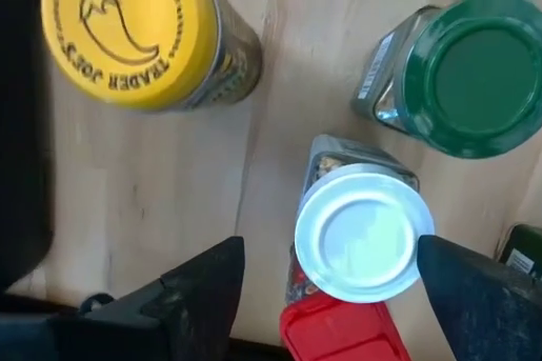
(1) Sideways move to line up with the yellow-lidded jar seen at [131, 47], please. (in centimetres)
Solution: 5.2 centimetres left.
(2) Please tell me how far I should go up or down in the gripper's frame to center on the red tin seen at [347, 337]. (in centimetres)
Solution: 4.1 centimetres down.
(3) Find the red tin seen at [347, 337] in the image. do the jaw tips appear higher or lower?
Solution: Higher.
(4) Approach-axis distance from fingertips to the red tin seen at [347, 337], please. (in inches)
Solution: 0.3 inches.
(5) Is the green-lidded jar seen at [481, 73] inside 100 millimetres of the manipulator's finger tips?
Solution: Yes.
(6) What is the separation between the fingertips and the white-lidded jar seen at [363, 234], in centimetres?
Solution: 1.6 centimetres.
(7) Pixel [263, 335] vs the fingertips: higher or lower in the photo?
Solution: Lower.
